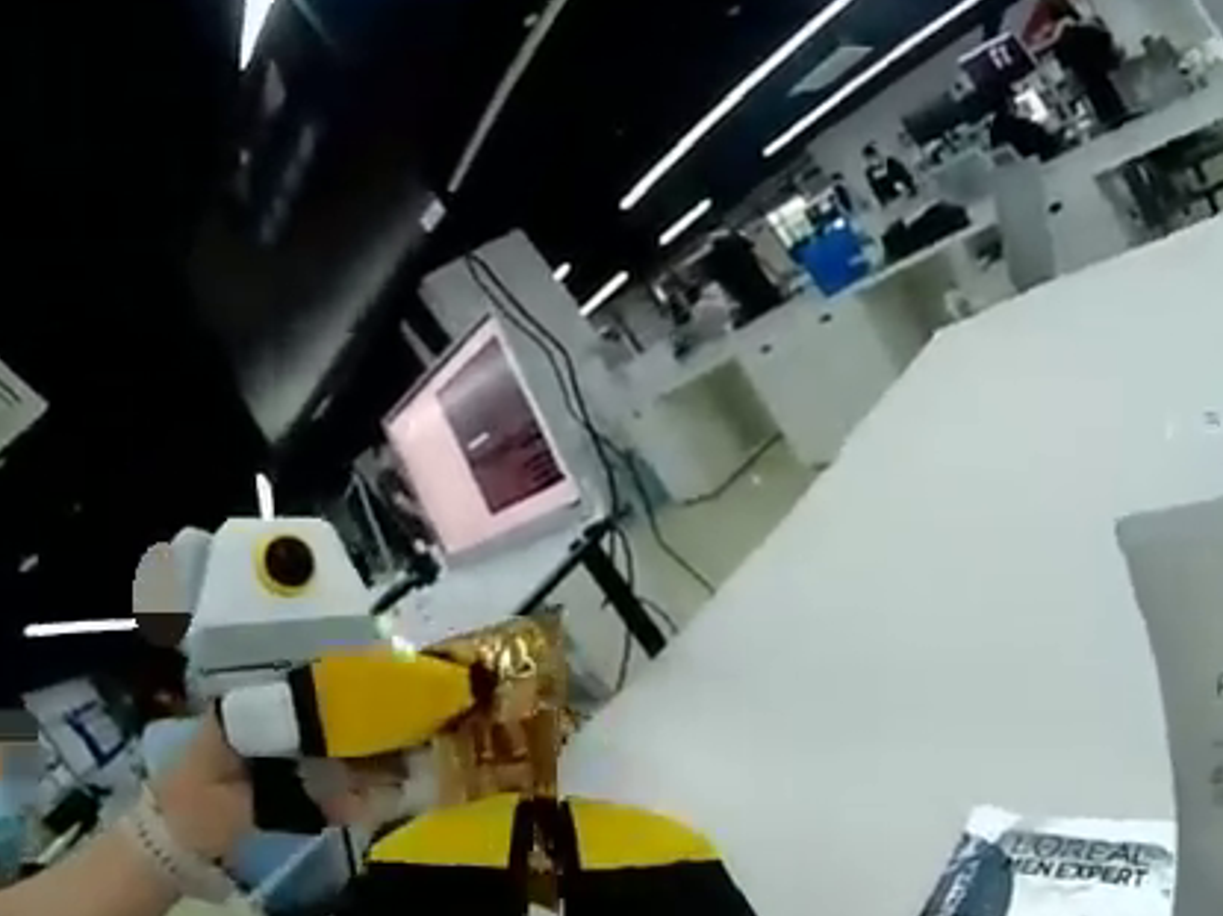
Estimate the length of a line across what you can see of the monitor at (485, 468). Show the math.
True size: about 22.4 cm
Opposite edges: (435, 366), (516, 530)
Size in the image = sqrt((516 - 435)^2 + (530 - 366)^2) = 183 px
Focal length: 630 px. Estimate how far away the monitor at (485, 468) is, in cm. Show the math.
Distance = focal length * true size / size in the image = 630 * 22.4 / 183 = 77.1 cm
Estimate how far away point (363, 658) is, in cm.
15.2
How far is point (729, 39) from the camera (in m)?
3.436
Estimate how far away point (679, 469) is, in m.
3.721
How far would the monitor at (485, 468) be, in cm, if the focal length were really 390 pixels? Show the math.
Distance = focal length * true size / size in the image = 390 * 22.4 / 183 = 47.7 cm
